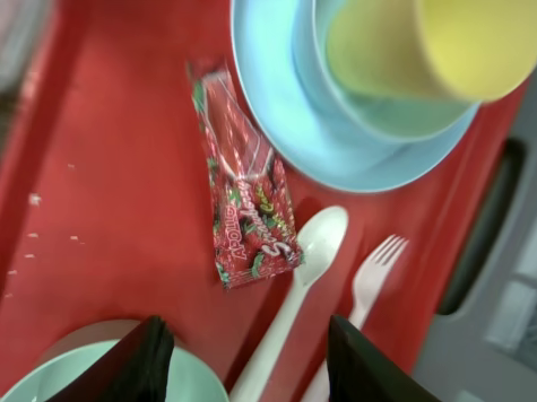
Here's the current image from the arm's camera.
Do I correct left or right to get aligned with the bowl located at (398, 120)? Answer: right
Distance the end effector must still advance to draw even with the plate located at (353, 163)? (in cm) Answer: 15.9 cm
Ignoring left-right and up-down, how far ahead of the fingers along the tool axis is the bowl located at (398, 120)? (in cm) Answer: 13.4 cm
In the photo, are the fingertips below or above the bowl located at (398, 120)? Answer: below
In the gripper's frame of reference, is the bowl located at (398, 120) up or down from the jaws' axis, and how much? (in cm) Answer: up by 2.5 cm
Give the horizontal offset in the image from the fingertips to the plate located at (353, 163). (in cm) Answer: right by 6.9 cm
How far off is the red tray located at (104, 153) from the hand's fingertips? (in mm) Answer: 139 mm
